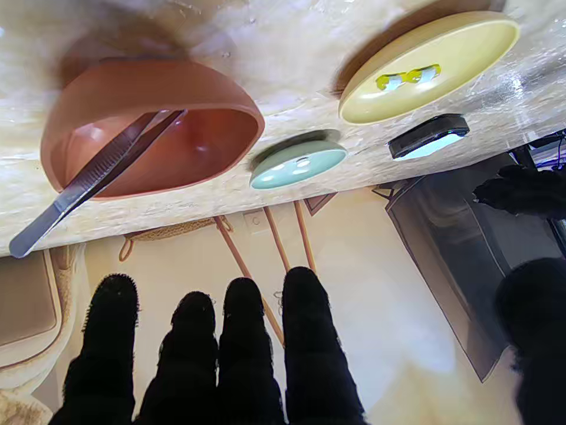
Question: Need the closer of the spot at pixel 187,115 and the spot at pixel 286,110 to the camera. Use a full sentence.
Answer: The nearer to the camera, of the spot at pixel 187,115 and the spot at pixel 286,110, is the spot at pixel 187,115.

Question: For this image, determine the depth of the spot at pixel 173,251. Use m. Use a full sentence.
Answer: From the viewpoint of this photo, the spot at pixel 173,251 is 0.496 m away.

Question: Tell me if the spot at pixel 161,246 is nearer to the camera than 0.21 m. Yes or no?
Answer: No.

Question: So how far away from us is the spot at pixel 358,184 in this picture (m)? Use a full sentence.
Answer: By my estimate, the spot at pixel 358,184 is 0.688 m from the camera.

Question: I want to know how far the spot at pixel 526,91 is from the camera. Use m. Use a full sentence.
Answer: Looking through the camera, the spot at pixel 526,91 is about 0.371 m away.

Question: Say the depth of the spot at pixel 434,330. Use m. Use a full sentence.
Answer: From the viewpoint of this photo, the spot at pixel 434,330 is 0.674 m away.

